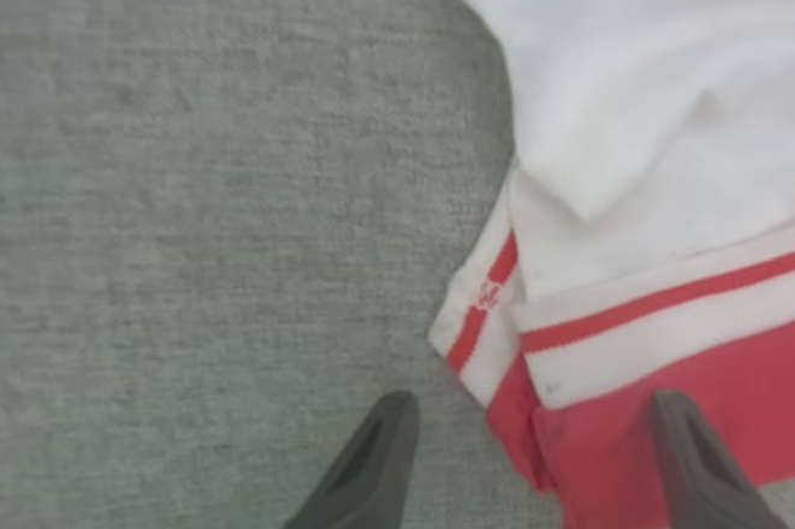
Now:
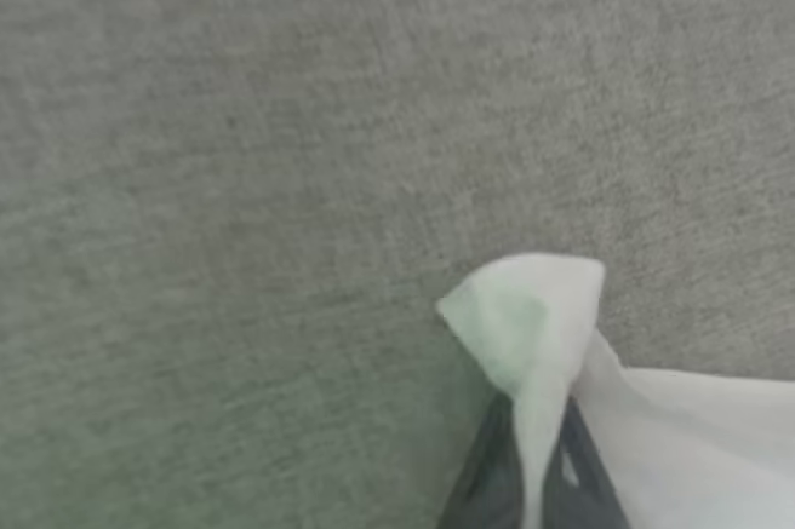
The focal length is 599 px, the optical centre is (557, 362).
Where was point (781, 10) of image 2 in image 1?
out of view
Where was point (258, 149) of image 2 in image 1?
out of view
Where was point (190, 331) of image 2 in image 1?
out of view
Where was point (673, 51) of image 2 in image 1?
out of view
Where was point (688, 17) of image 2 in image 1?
out of view
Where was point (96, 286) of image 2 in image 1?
out of view
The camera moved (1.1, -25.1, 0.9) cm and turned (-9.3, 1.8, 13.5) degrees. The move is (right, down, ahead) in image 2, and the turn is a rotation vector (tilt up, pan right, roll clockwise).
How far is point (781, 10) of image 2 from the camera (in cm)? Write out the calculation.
Same point in image 1: out of view, so can't triangulate
Estimated depth ≈ 8.7 cm
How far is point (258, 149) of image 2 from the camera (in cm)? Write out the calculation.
Same point in image 1: out of view, so can't triangulate
Estimated depth ≈ 6.8 cm
